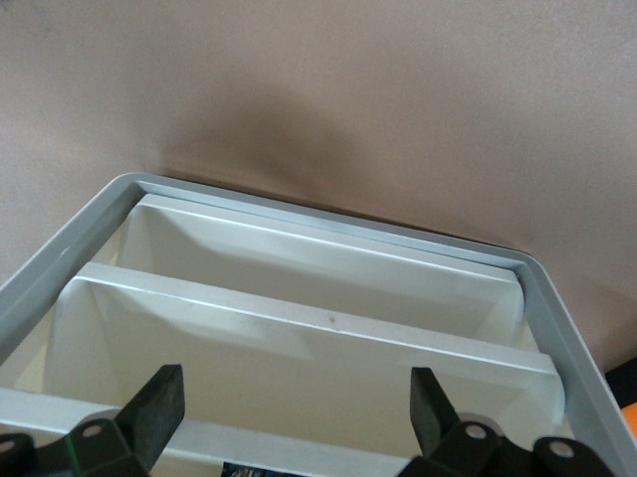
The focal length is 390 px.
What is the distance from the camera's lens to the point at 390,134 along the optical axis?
8.86 inches

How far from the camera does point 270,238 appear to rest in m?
0.249

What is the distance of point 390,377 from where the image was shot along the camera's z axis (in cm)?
20.5

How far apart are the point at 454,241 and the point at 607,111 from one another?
10.7 cm

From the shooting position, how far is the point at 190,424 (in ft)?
0.484

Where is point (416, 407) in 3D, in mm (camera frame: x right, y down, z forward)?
(35, 61, 142)

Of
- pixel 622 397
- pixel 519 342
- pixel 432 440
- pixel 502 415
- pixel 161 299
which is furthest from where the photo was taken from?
pixel 622 397

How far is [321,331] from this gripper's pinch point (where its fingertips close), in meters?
0.034

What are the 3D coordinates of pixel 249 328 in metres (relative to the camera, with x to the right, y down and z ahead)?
(-0.037, 0.043, 0.195)

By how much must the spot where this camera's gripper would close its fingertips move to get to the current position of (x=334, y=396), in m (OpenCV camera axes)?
(0.018, 0.025, 0.053)

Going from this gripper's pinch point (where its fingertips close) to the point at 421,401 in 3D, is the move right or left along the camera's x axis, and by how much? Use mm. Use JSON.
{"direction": "right", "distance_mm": 45}

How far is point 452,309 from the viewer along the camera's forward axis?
0.270 metres

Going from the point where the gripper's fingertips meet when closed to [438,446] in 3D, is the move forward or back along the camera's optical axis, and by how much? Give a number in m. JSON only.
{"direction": "back", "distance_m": 0.061}

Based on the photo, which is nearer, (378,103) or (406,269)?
(378,103)

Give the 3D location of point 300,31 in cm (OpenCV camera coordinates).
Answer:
(-1.1, -10.9, 19.7)

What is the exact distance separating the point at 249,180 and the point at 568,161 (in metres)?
0.194

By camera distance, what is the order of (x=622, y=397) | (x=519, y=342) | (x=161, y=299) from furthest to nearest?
(x=622, y=397) → (x=519, y=342) → (x=161, y=299)

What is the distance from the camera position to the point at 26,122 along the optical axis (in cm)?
25.2

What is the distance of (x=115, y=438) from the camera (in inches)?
4.09

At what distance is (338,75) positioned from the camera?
8.20 inches

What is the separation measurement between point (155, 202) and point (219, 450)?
159mm

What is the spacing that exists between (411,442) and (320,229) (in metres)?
0.144

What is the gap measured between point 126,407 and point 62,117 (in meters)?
0.212

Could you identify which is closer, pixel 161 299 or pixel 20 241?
pixel 161 299

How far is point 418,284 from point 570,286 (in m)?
0.115

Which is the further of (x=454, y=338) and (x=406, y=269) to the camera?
(x=406, y=269)

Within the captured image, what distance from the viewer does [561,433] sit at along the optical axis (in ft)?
0.611
